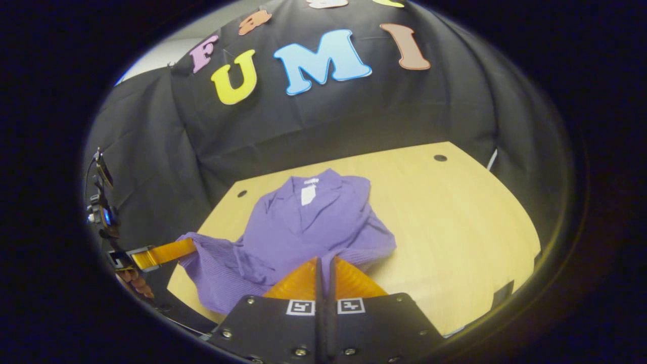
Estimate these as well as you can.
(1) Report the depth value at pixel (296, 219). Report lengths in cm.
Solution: 42.3 centimetres
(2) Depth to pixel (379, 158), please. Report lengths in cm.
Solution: 61.4 centimetres
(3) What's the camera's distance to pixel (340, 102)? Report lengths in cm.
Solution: 55.3 centimetres
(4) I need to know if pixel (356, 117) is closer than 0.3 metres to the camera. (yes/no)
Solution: No
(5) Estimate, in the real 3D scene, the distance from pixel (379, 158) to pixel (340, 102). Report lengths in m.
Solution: 0.297 metres
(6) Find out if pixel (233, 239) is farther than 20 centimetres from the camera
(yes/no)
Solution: Yes
